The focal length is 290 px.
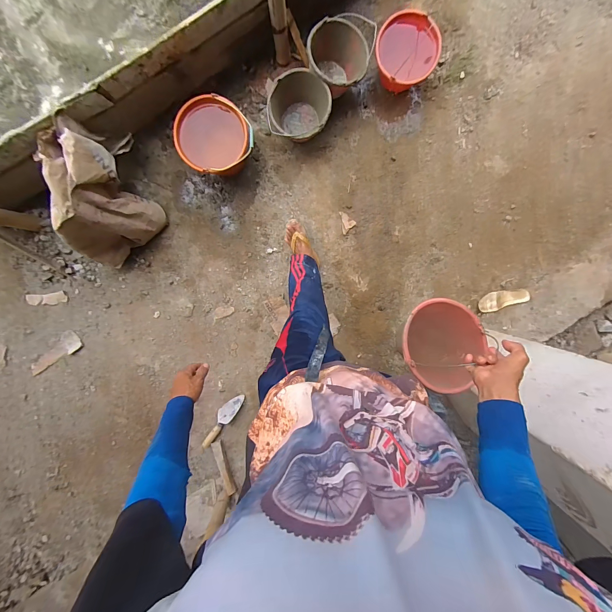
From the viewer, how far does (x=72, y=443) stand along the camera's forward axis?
1455 mm

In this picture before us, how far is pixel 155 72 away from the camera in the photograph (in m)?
1.03

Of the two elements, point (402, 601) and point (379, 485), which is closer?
point (402, 601)

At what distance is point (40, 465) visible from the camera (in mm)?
1497

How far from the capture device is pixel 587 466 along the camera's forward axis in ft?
1.93

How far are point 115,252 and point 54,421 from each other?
98.3 cm

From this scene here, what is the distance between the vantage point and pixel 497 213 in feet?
4.29

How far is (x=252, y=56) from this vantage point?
1157 millimetres

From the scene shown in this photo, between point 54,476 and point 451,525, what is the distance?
2070 millimetres

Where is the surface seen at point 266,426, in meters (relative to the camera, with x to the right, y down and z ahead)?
(-0.063, 0.191, 0.461)

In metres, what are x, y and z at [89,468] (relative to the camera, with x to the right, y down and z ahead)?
(-1.136, 0.854, 1.525)

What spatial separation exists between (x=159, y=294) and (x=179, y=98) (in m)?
0.82

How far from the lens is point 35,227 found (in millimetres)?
1337

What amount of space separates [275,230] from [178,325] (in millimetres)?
627

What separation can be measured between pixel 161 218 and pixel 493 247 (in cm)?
149.6

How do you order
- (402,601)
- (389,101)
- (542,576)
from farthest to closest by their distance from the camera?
(389,101)
(542,576)
(402,601)

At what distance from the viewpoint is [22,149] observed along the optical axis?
977 mm

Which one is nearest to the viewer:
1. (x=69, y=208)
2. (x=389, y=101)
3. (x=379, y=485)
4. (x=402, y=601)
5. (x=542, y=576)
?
(x=402, y=601)

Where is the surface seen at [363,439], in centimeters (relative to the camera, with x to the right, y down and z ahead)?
(6.9, 16.2, 35.3)

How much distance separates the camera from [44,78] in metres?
1.21

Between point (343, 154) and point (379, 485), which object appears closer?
point (379, 485)

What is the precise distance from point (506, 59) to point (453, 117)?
1.020ft

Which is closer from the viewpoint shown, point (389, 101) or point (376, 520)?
point (376, 520)
